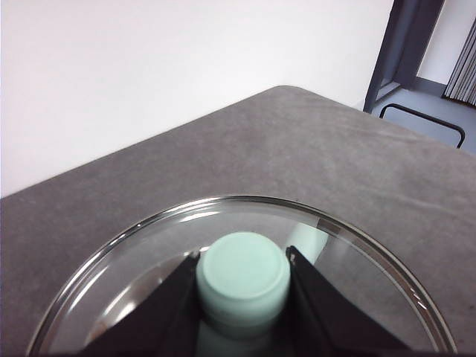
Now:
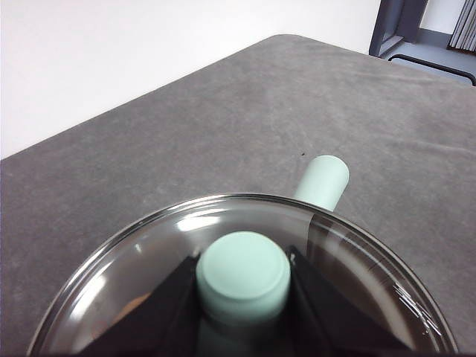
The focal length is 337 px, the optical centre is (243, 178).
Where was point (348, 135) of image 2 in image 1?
[338, 186]
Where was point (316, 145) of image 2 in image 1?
[309, 193]
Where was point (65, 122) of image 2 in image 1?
[85, 156]
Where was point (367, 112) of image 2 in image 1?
[356, 165]
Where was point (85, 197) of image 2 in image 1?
[100, 228]
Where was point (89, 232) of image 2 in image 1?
hidden
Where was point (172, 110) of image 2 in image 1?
[182, 151]
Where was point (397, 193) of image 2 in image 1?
hidden
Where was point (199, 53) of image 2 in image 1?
[209, 100]
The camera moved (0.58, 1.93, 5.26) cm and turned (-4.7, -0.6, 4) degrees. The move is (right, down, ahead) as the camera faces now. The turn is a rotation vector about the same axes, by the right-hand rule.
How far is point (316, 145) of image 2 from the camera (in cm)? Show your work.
Same point in image 1: (309, 193)
Lens distortion: small
With the camera's turn undone = (309, 193) rotated by (4.7, 0.6, -4) degrees = (313, 161)
Shift in y = 161 − 145 = 16 px
Pixels from centre = 161 − 178 = -17 px
Depth = (focal length × move down − pixels from centre × move ahead) / shift = (337 × 1.93 − (-17) × 5.26) / 16 = (650.41 − (-89.42)) / 16 = 739.83 / 16 = 46.2 cm
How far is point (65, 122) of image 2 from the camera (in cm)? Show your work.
Same point in image 1: (85, 156)
Lens distortion: small
With the camera's turn undone = (85, 156) rotated by (4.7, 0.6, -4) degrees = (86, 139)
Shift in x = 86 − 65 = 21 px
Pixels from centre = 86 − 243 = -157 px
Depth = (focal length × move right − pixels from centre × move ahead) / shift = (337 × 0.58 − (-157) × 5.26) / 21 = (195.46 − (-825.82)) / 21 = 1021.28 / 21 = 48.6 cm
